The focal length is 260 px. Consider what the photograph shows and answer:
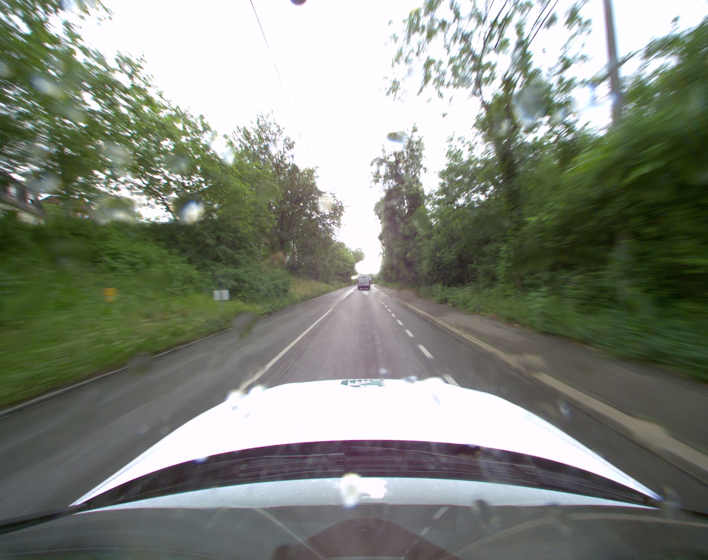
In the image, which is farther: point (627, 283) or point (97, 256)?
point (97, 256)

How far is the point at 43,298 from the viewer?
668cm

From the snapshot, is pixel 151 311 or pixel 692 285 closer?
pixel 692 285

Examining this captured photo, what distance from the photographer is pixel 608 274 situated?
4997mm

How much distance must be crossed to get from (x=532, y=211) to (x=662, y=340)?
4896 millimetres

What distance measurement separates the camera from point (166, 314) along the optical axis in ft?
30.9

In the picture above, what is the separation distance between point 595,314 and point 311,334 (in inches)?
275

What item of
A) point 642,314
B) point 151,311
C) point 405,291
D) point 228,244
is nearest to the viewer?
point 642,314

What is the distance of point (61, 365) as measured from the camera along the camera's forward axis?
4.72 metres

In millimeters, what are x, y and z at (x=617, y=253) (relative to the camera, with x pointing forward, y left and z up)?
(5170, -5042, 479)

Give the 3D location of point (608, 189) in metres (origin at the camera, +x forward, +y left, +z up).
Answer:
(5.04, -4.75, 1.68)

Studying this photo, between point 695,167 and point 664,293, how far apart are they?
206cm

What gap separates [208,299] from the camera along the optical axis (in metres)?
12.6

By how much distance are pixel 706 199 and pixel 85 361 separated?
10.6 metres

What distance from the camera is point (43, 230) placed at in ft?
32.8

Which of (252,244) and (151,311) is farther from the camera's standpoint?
(252,244)

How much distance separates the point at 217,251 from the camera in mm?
15500

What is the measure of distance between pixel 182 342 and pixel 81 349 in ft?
7.50

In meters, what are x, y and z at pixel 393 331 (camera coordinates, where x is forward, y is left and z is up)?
(7.98, -1.04, -1.56)

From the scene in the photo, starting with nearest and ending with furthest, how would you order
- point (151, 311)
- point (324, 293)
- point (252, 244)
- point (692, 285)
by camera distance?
point (692, 285), point (151, 311), point (252, 244), point (324, 293)

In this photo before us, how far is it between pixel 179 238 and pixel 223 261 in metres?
2.56

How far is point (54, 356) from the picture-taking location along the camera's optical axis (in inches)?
188

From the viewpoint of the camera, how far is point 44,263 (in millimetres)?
8309
